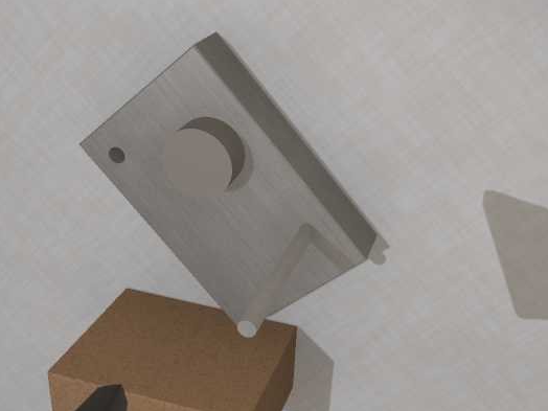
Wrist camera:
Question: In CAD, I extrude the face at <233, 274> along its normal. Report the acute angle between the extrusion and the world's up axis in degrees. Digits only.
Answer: 0

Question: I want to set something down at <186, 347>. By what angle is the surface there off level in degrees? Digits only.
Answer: 90

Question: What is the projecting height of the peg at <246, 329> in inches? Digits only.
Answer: 2

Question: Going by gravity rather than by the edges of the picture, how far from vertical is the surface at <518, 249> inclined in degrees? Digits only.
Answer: 90

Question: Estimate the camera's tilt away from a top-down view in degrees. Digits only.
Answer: 33

